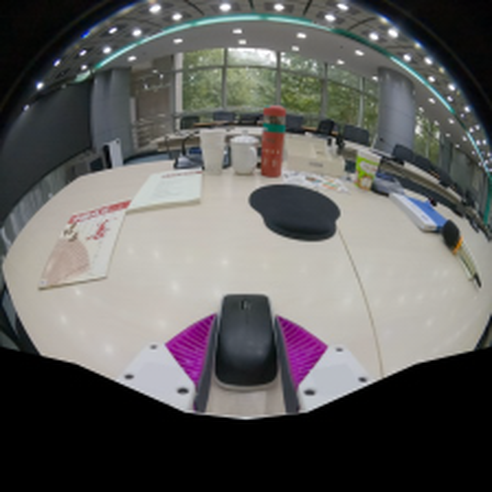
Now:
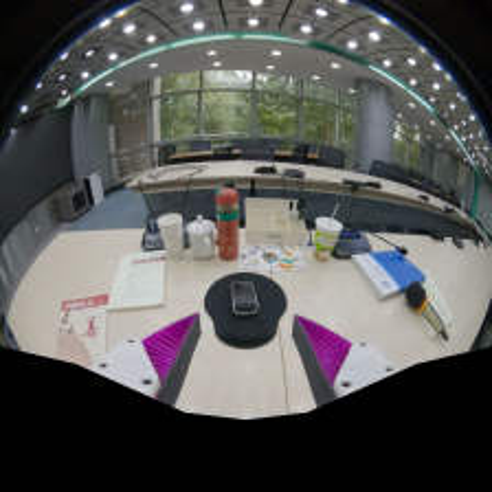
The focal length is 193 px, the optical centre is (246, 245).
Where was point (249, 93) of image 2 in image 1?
[273, 71]
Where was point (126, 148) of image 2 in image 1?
[146, 120]
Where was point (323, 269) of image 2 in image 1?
[366, 196]
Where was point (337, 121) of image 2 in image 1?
[360, 106]
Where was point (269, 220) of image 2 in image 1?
[309, 152]
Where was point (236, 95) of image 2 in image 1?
[259, 75]
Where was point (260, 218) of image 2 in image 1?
[300, 149]
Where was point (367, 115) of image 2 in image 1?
[390, 102]
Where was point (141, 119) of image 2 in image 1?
[164, 92]
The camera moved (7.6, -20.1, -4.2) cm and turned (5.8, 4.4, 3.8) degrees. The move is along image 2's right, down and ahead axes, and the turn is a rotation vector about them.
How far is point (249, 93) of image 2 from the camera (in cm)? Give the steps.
Same point in image 1: (273, 71)
Lens distortion: too large to triangulate
Depth ~ 382.3 cm
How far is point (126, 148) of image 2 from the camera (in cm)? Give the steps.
Same point in image 1: (146, 120)
Lens distortion: too large to triangulate
Depth ~ 406.0 cm
